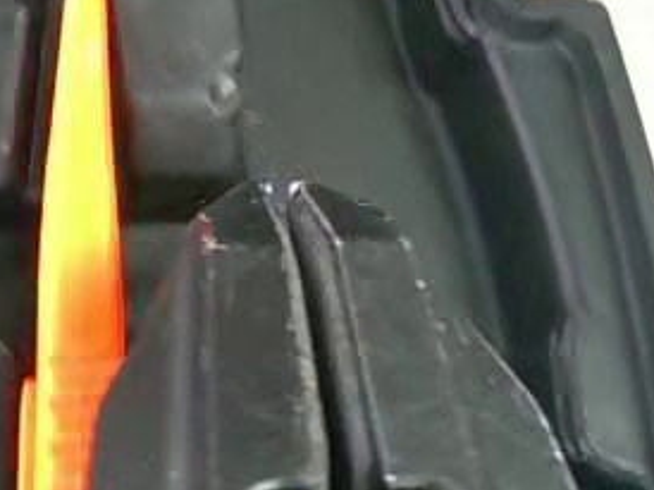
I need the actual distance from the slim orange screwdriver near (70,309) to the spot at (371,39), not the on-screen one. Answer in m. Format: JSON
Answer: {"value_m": 0.088}
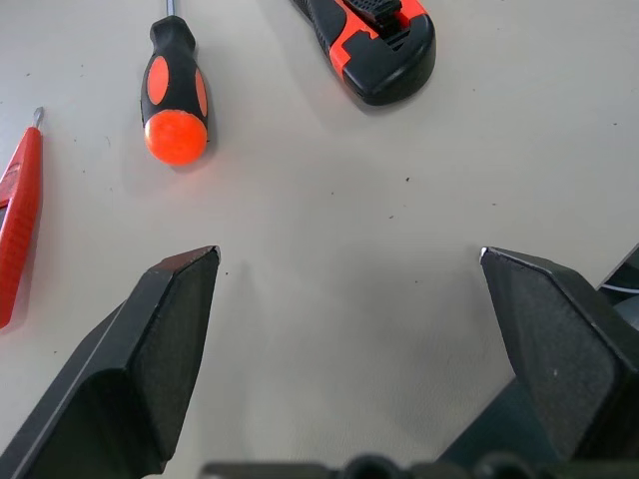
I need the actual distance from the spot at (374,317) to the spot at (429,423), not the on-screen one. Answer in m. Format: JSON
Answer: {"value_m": 0.030}
